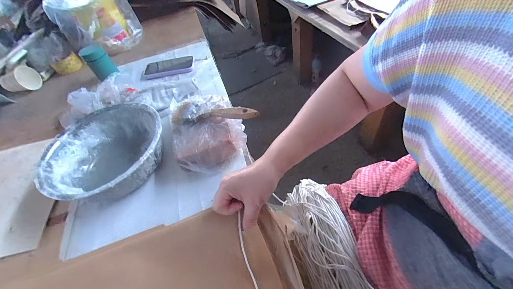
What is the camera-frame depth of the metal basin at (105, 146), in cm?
42.9
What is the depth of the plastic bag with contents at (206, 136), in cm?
44.4
